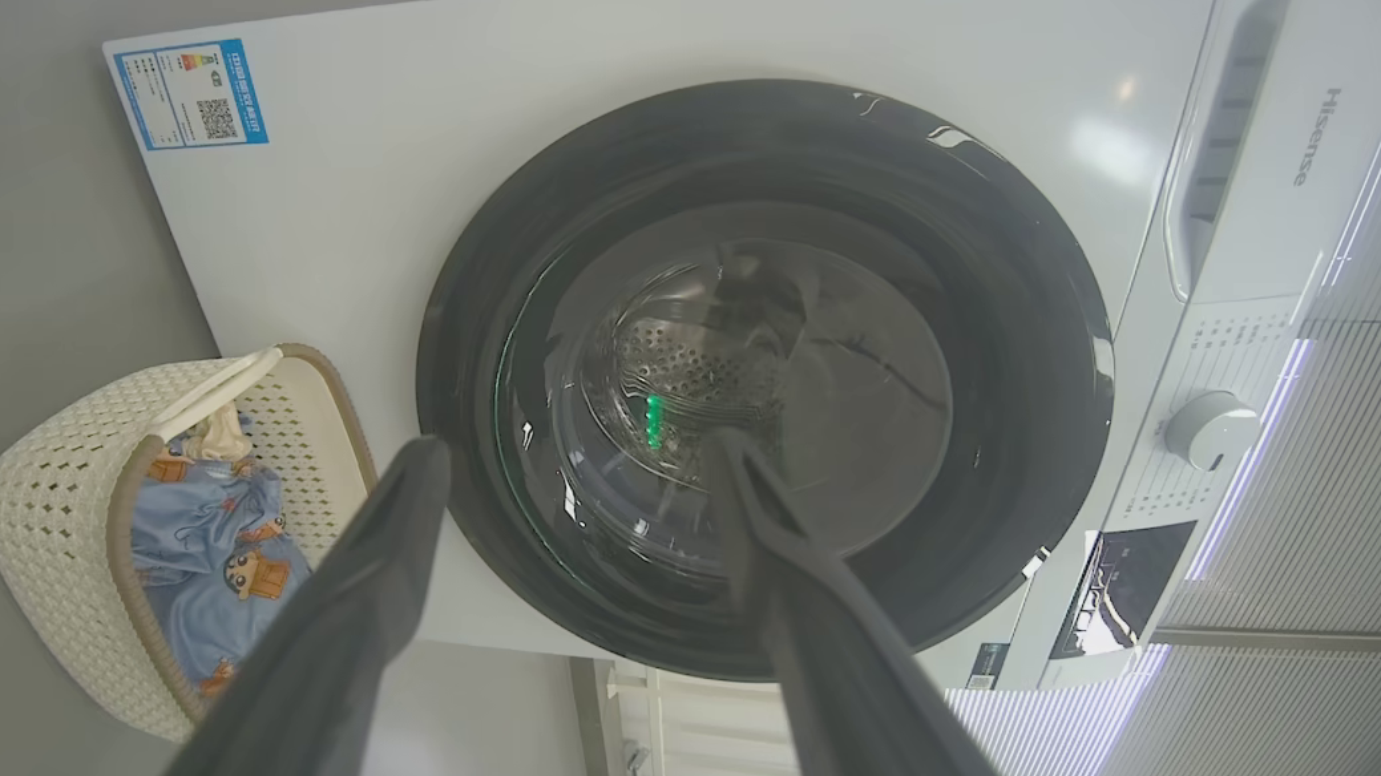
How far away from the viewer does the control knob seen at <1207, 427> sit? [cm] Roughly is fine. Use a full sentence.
The depth of the control knob seen at <1207, 427> is 44 cm.
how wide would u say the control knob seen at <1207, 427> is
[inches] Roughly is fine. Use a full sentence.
The true width of the control knob seen at <1207, 427> is 2 in.
